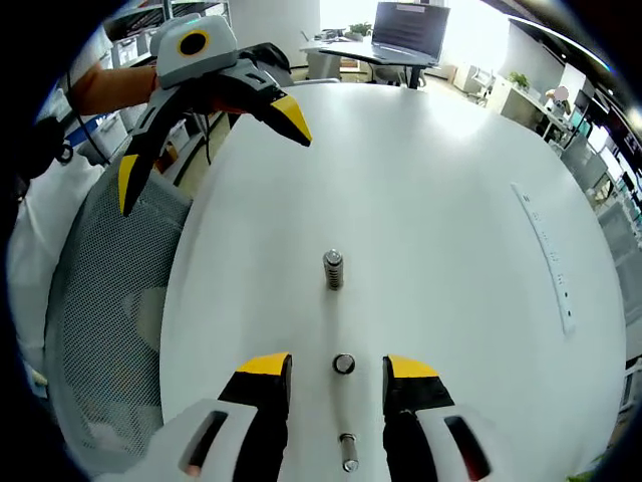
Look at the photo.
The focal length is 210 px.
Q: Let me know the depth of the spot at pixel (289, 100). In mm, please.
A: 133
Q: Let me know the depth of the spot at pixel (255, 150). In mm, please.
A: 319
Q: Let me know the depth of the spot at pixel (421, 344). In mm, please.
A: 179
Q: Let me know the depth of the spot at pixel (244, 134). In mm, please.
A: 351
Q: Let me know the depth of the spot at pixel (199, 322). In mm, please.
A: 190
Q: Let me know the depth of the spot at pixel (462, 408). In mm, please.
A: 50
